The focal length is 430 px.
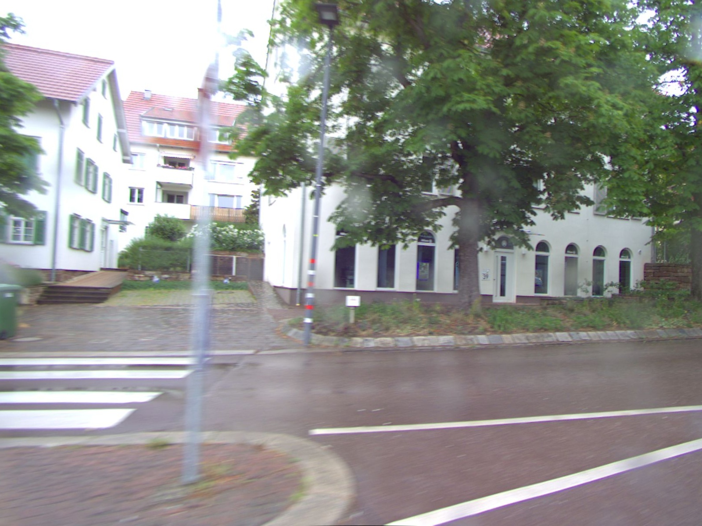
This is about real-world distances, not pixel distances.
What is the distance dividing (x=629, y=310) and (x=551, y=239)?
31.4 ft

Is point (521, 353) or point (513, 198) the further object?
point (513, 198)

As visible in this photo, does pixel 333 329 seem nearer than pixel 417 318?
Yes

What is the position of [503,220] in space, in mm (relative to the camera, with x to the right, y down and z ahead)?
(4141, -1121, 11619)

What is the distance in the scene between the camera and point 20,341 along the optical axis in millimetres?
8559

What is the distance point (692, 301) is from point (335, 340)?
412 inches

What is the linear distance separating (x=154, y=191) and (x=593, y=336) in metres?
33.2

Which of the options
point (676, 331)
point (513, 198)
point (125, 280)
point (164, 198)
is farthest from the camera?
point (164, 198)

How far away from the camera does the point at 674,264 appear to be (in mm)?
20429

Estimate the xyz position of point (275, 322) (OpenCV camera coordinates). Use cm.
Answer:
(-182, 139, 1052)

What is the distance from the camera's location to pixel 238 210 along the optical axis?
34174mm

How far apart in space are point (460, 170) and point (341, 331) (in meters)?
5.23

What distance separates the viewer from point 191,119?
2.52 m

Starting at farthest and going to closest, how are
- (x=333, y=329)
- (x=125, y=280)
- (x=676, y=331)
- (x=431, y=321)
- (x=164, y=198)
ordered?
(x=164, y=198) → (x=125, y=280) → (x=676, y=331) → (x=431, y=321) → (x=333, y=329)

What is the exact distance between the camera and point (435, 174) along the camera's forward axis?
36.0ft

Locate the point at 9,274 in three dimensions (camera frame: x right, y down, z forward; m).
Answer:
(-11.48, 0.37, 14.96)

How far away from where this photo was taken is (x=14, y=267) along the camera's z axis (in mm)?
15177

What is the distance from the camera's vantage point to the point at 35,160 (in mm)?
17302

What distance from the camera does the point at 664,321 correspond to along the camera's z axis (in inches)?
415

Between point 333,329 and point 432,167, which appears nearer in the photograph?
point 333,329

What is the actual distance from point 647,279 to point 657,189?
14.2 feet

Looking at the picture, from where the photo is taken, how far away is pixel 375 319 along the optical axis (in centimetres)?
958

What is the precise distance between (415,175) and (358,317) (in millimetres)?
3869
